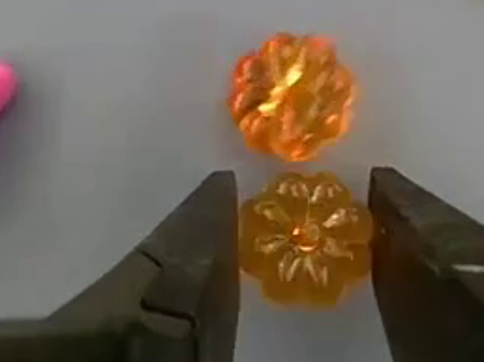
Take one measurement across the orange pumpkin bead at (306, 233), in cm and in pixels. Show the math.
True span ≈ 2.1 cm
Edges: (306, 173), (306, 304)
Span in the image = 304 - 173 = 131 px
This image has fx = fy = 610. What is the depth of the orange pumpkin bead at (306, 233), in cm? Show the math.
Distance from the camera = focal length * true span / span in the image = 610 * 2.1 / 131 = 9.8 cm
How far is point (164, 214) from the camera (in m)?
0.115
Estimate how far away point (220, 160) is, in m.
0.117
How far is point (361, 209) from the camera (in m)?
0.099
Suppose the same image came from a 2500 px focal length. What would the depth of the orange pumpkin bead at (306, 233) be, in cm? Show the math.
Distance from the camera = focal length * true span / span in the image = 2500 * 2.1 / 131 = 40.1 cm
